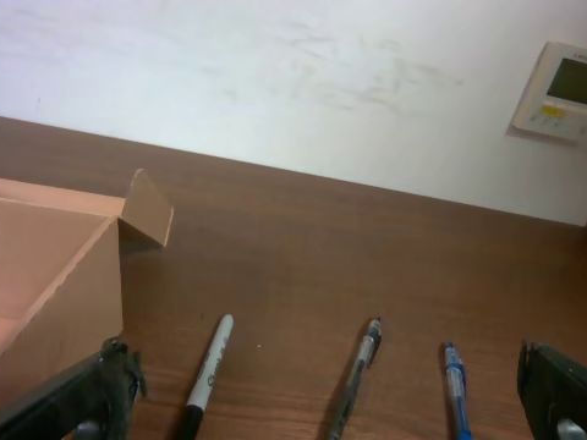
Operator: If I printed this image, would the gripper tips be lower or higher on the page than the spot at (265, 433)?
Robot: higher
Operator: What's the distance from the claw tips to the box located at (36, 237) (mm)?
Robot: about 248 millimeters
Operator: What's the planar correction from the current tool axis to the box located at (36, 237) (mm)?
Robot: left by 190 millimeters, then down by 45 millimeters
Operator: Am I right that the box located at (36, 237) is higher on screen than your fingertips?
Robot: yes
